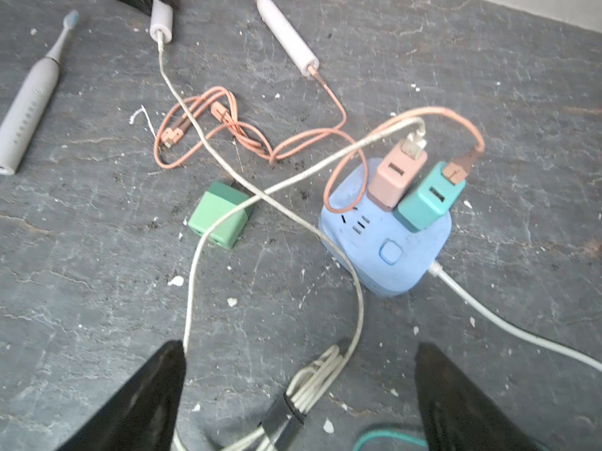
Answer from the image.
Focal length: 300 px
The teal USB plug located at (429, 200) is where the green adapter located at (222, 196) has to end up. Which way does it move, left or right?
Right.
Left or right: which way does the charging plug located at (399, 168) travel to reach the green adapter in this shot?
Left.
